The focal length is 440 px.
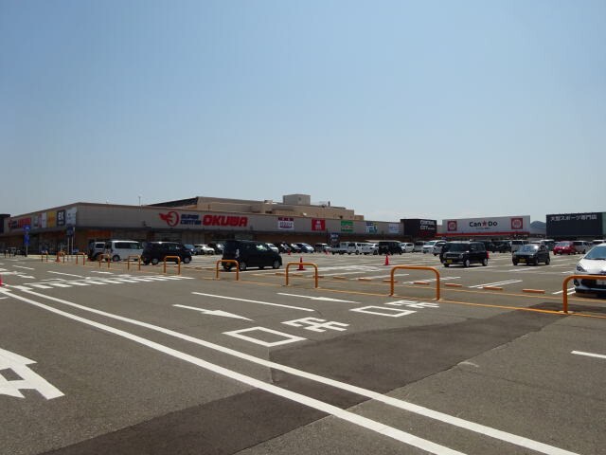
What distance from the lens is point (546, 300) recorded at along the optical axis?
12.8 m

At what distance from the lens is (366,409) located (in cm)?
454

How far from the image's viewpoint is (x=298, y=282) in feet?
62.5

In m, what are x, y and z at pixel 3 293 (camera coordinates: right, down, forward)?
(-10.83, 2.38, 15.73)

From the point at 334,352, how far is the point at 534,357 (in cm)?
297

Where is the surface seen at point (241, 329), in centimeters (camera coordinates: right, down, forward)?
(-123, 206, 880)

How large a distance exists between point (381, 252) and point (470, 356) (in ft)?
178

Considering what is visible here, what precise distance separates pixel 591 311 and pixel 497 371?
6429mm

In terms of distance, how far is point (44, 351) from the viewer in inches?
283

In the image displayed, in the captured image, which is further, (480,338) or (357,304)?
(357,304)

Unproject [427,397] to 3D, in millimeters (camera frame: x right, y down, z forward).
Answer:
(1391, 1898, 4863)

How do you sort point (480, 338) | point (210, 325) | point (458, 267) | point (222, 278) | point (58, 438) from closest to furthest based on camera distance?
point (58, 438)
point (480, 338)
point (210, 325)
point (222, 278)
point (458, 267)

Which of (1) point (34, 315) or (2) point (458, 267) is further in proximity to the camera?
(2) point (458, 267)

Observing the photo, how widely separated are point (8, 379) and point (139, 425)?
8.79 ft

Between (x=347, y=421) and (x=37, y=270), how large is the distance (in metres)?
30.3

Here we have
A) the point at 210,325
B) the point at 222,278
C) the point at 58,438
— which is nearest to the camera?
the point at 58,438

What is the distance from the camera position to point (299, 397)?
16.1 feet

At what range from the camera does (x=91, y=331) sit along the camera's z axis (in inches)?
347

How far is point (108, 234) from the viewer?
5716 centimetres

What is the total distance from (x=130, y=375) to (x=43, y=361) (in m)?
1.77

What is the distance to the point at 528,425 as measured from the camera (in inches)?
161

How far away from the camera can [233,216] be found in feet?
228

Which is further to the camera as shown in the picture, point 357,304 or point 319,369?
point 357,304
